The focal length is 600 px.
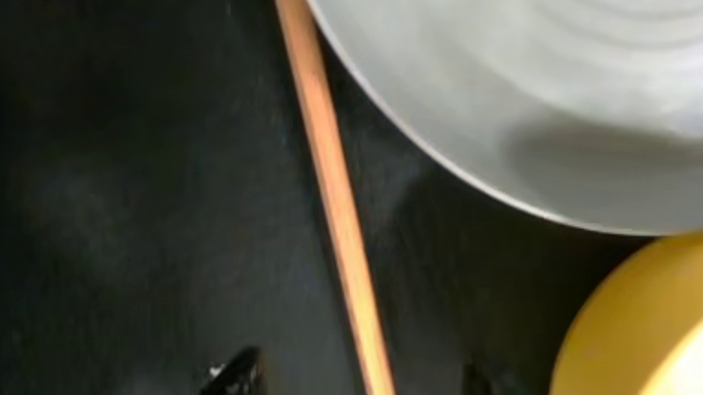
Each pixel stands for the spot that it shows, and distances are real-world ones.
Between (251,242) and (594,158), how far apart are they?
87 mm

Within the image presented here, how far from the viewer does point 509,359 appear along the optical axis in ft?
0.537

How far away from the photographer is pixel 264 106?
0.136 metres

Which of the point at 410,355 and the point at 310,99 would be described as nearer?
the point at 310,99

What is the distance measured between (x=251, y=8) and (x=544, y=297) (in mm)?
105

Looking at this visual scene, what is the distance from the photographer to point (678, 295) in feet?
0.401

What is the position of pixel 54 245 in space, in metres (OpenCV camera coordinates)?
(-0.069, 0.011, 0.139)

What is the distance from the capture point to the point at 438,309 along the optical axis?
157mm

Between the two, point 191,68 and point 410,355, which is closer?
point 191,68

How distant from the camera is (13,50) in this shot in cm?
12.7

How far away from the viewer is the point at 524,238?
153 millimetres

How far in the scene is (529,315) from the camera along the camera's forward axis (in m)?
0.160

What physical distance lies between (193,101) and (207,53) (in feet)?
0.037

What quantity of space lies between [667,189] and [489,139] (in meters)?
0.050

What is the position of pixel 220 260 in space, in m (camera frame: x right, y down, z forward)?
(-0.031, 0.015, 0.145)

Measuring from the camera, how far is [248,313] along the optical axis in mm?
150

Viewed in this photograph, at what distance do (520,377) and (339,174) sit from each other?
0.078 metres

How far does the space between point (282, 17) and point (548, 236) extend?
8.7cm

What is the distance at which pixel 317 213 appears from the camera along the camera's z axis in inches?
5.71

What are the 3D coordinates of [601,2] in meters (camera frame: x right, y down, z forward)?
(0.060, -0.047, 0.138)
